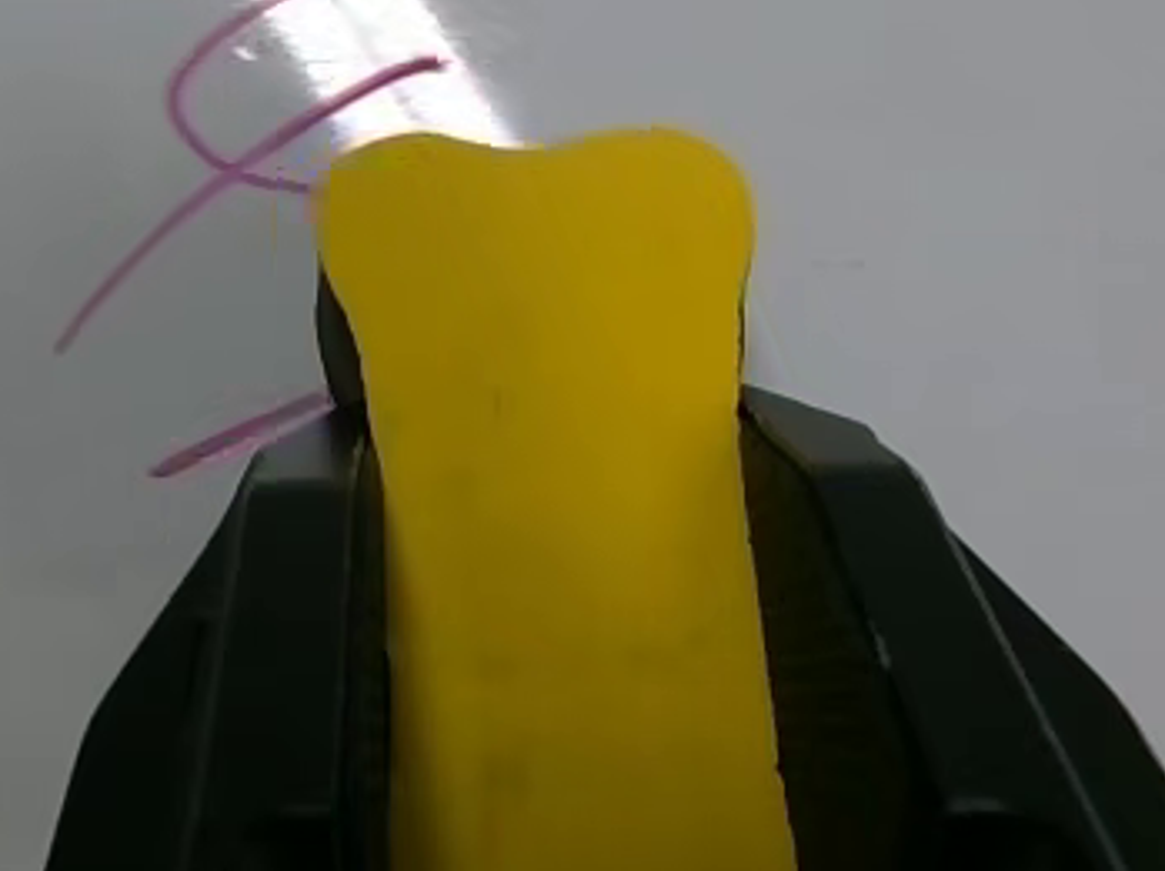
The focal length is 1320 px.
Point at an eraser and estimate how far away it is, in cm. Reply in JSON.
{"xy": [555, 568], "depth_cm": 8.5}
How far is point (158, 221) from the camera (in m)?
0.139
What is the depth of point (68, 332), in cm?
13.6
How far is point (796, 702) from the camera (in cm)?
7.7
